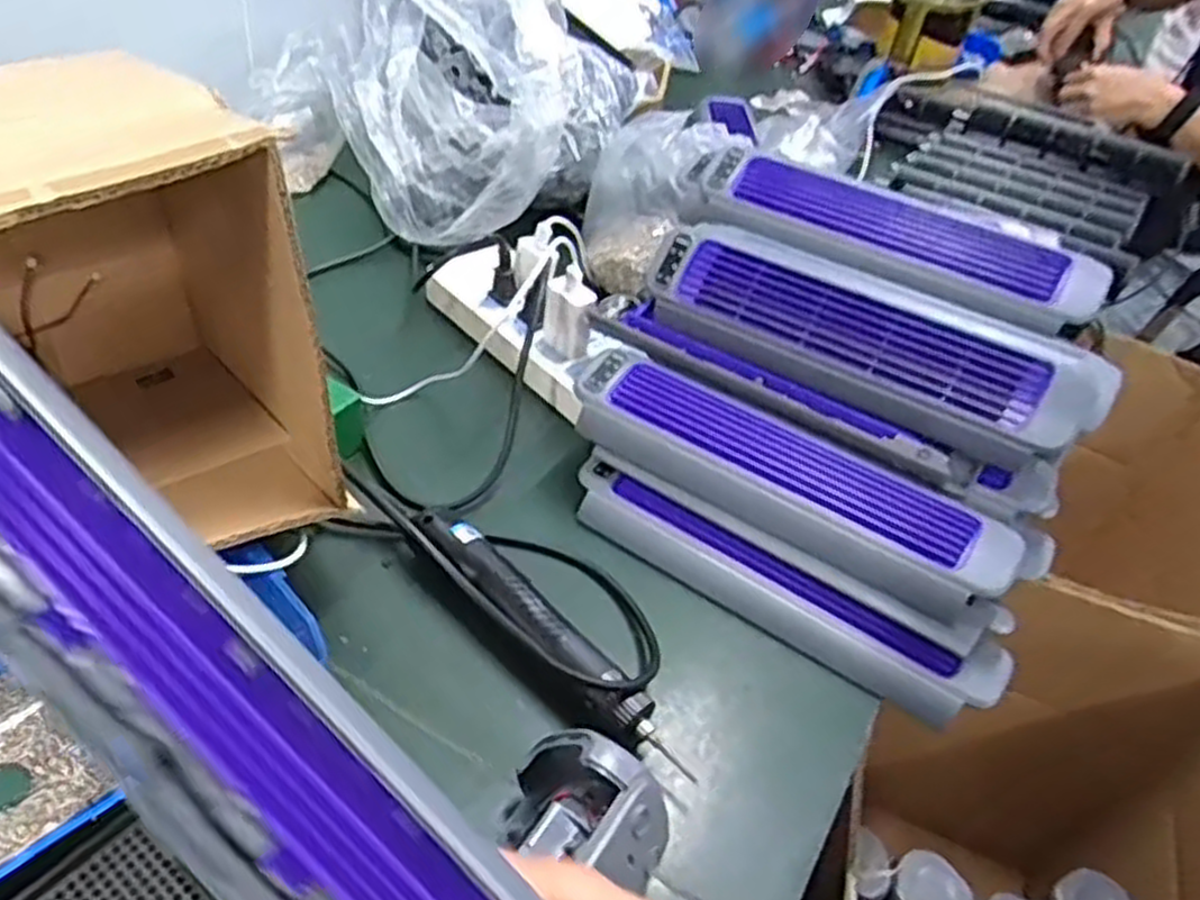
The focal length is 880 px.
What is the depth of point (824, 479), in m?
0.570
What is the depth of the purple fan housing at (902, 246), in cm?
66.8
